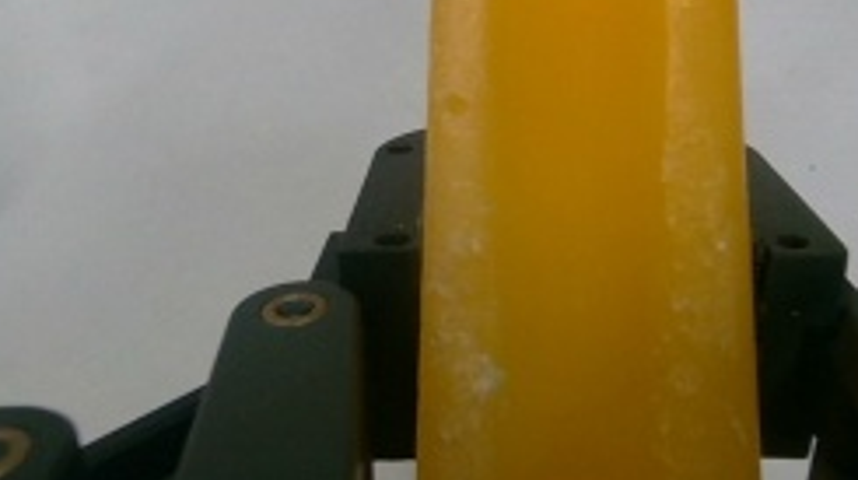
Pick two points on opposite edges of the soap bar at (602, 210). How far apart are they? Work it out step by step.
Real size ≈ 3.2 cm
Edges: (425, 210), (744, 210)
Size in pixels = 744 - 425 = 319 px
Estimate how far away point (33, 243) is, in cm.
18.4
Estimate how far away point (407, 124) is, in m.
0.200
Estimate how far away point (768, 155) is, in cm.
20.6
